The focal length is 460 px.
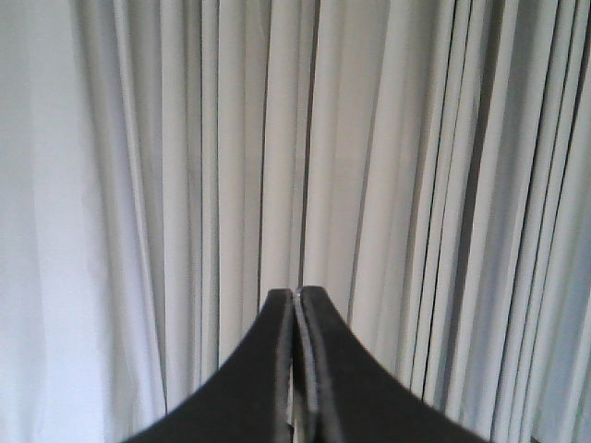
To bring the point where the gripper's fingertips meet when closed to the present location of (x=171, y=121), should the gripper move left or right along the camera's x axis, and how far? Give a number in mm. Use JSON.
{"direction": "left", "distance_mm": 272}

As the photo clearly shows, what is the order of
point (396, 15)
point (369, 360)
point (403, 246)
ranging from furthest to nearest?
1. point (403, 246)
2. point (396, 15)
3. point (369, 360)

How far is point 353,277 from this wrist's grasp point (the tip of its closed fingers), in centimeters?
108.3

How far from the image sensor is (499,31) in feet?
3.42

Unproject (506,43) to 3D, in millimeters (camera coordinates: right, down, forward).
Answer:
(472, -366, 1038)

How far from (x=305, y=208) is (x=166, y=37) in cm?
48.2

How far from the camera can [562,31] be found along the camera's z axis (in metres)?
1.05

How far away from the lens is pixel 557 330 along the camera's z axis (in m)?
1.27

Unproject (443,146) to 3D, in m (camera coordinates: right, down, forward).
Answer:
(0.349, -0.143, 1.089)

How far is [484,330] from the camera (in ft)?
4.12

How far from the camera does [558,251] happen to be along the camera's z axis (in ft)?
3.96

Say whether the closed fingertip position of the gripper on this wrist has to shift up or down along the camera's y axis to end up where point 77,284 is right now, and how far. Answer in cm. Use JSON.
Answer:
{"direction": "down", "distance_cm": 15.0}

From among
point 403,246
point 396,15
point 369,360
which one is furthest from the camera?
point 403,246

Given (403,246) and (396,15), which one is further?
(403,246)

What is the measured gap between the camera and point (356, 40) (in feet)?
3.38

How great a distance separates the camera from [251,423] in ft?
0.20

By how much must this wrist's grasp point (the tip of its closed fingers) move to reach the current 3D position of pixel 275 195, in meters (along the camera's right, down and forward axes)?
(-0.048, -0.056, 0.938)

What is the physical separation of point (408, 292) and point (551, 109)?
1.840 ft

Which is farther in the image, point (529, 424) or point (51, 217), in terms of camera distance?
point (529, 424)

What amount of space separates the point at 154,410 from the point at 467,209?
954 millimetres

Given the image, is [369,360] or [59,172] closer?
[369,360]

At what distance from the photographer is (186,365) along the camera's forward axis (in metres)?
1.18

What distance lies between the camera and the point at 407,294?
1203mm

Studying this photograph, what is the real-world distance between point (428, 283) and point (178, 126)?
72.8cm

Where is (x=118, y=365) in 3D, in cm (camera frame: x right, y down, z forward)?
(-44.4, 39.7, 115.0)

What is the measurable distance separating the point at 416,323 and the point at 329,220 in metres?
0.39

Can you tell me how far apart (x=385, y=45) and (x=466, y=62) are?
0.19 meters
